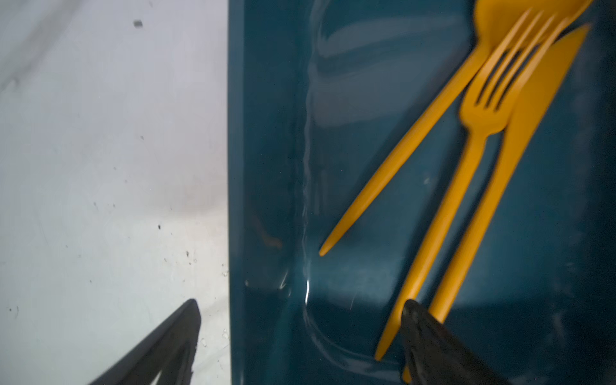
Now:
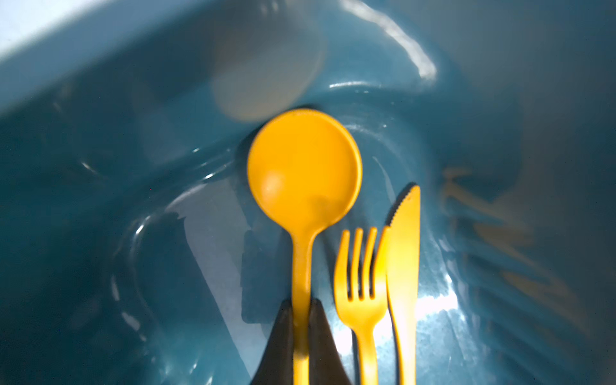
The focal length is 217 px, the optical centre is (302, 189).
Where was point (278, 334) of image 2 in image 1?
on the gripper
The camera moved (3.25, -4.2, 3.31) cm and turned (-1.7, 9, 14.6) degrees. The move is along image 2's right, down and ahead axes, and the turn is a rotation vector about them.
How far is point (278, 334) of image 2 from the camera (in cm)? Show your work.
In image 1: it moves with the camera, so can't triangulate
Depth by eye ≈ 7.3 cm
